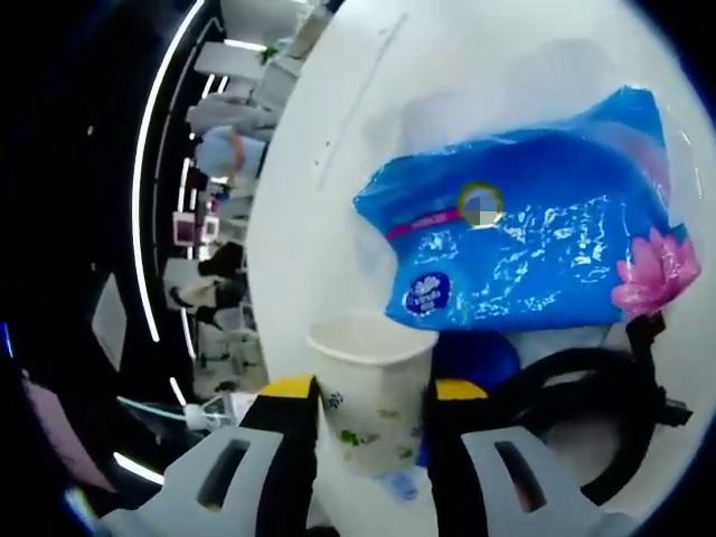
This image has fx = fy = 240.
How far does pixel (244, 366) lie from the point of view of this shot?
3566 millimetres.
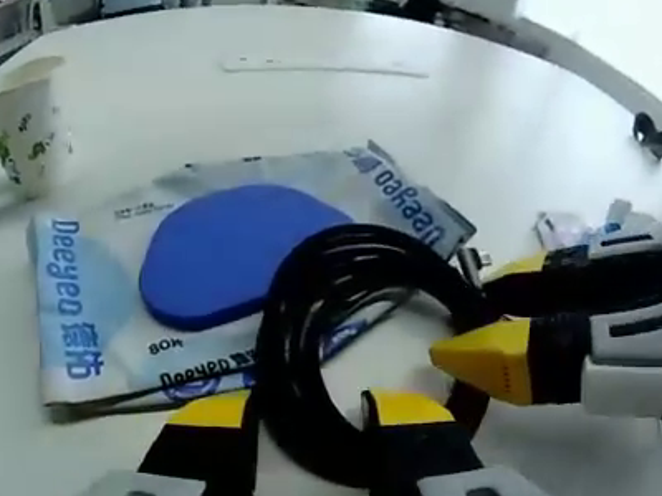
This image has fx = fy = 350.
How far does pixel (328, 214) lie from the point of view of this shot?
186 millimetres.
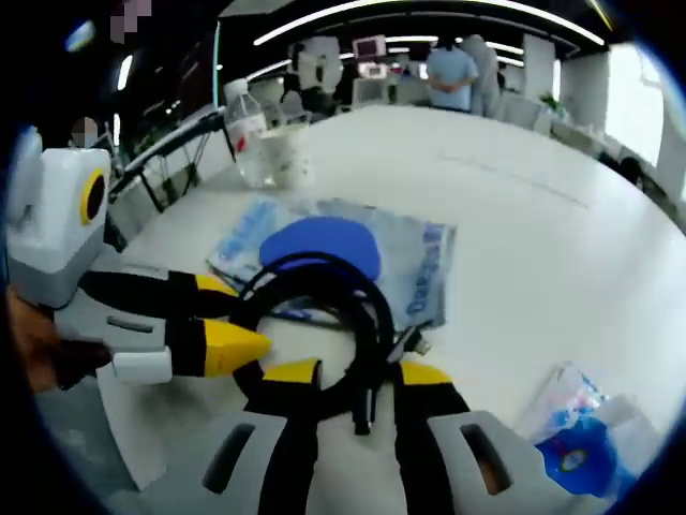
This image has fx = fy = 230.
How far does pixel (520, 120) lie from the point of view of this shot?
1091 millimetres.
